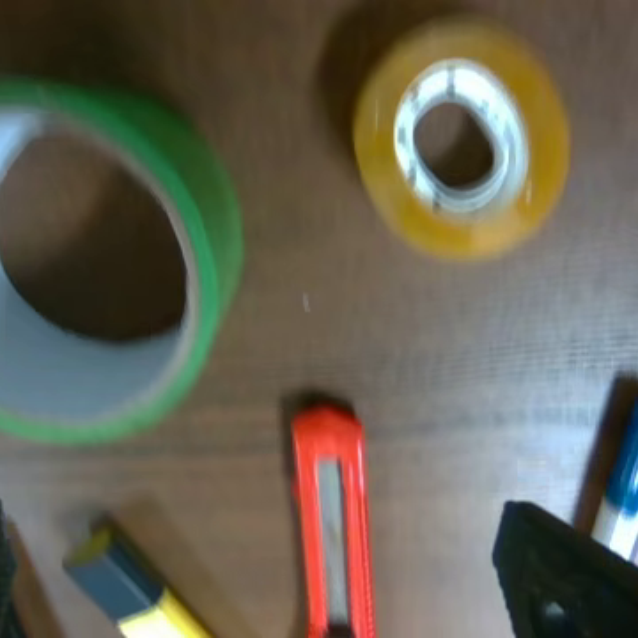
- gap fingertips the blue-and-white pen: 155 millimeters
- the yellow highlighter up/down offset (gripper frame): 102 millimeters down
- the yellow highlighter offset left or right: 56 millimeters left
